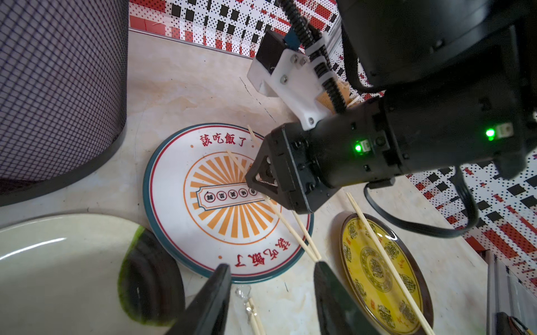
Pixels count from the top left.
* **left/right shift for the pale plate located at <62, 255>:** left by 15.2 centimetres
* **the tan stick located at <360, 214> depth from viewpoint:** 29.3 centimetres
* **the white sunburst plate located at <213, 222> lateral position vs fingertips:** left by 6.2 centimetres
* **fingers to the pale plate located at <62, 255> forward along the gripper's pointing direction:** 3.2 centimetres
* **lens-to-white sunburst plate located at <213, 222> distance:** 20.2 centimetres
